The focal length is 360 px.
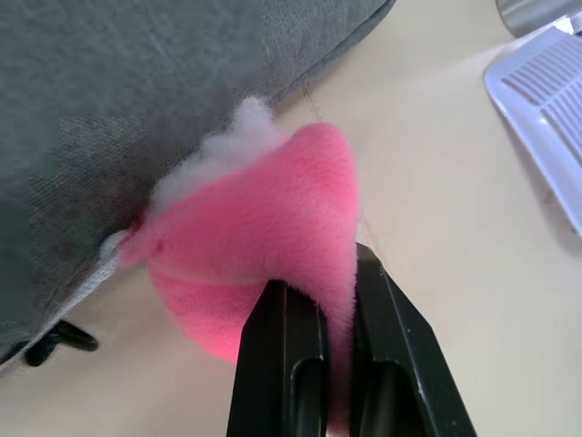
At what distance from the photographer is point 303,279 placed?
64mm

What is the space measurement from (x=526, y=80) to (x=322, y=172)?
0.754 ft

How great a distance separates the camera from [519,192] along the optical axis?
222 mm

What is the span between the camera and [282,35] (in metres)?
0.111

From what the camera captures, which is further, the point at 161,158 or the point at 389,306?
the point at 161,158

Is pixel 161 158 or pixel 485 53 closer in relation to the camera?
pixel 161 158

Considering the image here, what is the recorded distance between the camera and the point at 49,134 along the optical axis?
0.072 meters

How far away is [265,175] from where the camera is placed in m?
0.080

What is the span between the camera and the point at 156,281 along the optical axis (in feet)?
0.323

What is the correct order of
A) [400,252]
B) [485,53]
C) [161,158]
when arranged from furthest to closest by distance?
[485,53], [400,252], [161,158]

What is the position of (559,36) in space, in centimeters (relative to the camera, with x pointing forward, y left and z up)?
(26.6, -20.3, 13.3)

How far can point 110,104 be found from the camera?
79 mm

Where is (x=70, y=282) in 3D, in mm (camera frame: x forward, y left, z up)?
(87, 53, -16)

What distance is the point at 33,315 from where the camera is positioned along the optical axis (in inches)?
3.31

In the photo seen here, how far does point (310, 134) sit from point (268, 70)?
0.122 feet

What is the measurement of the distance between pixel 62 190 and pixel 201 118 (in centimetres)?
3.6
